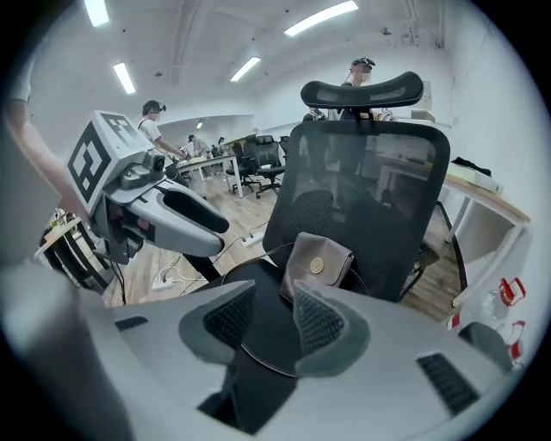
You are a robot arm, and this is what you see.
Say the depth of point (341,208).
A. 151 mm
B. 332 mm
B.
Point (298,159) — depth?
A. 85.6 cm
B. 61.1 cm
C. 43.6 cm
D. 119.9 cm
C.
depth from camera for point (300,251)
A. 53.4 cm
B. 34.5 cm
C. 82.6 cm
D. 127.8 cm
B.
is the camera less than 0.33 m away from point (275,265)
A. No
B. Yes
A.
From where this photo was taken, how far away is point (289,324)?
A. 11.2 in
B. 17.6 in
A.
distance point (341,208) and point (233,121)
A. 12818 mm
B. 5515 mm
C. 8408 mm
B.
